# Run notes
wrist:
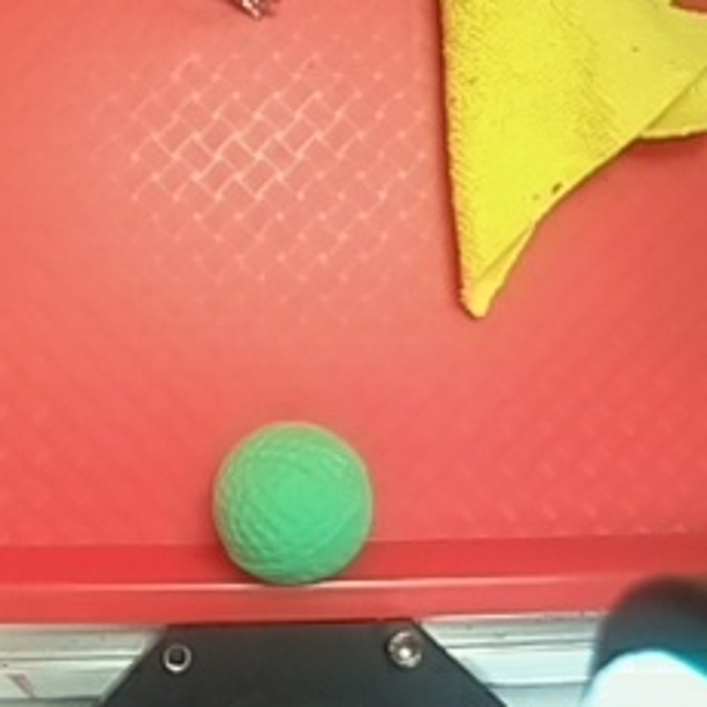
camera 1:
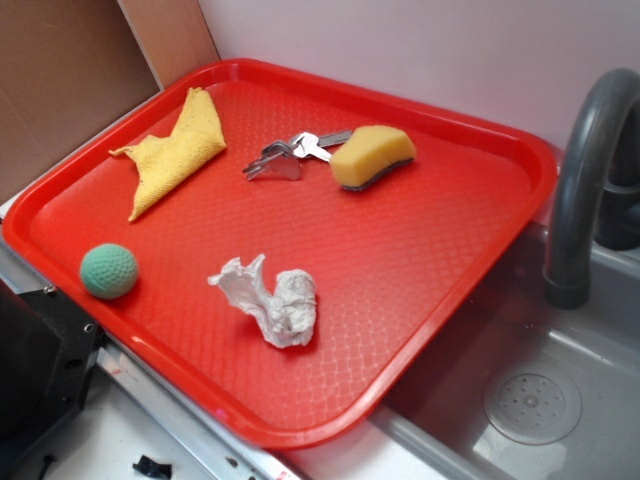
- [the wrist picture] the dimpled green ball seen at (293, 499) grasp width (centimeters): 4
